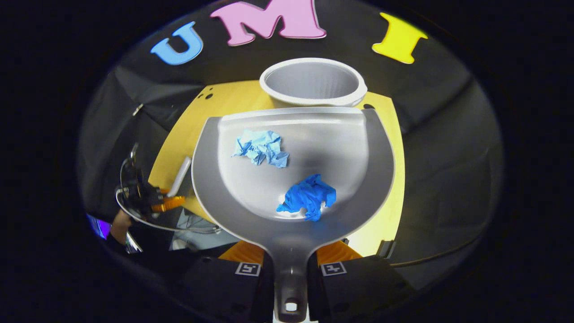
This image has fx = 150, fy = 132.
Measured from the camera, point column 172, row 144 is 562 millimetres away.
The distance of the garbage bin at pixel column 313, row 81 from the dustpan at pixel column 292, row 179 is about 329 millimetres.
The estimated depth of the pale blue paper wad at pixel column 261, row 147 from the camera is 166 millimetres.
Of the dustpan at pixel column 292, row 179 and the garbage bin at pixel column 313, row 81, the camera is farther from the garbage bin.
Along the camera's viewing axis, the yellow tabletop at pixel column 224, row 108 is 601 millimetres out.
In this image, the depth of point column 390, row 239 is roughly 294 millimetres.
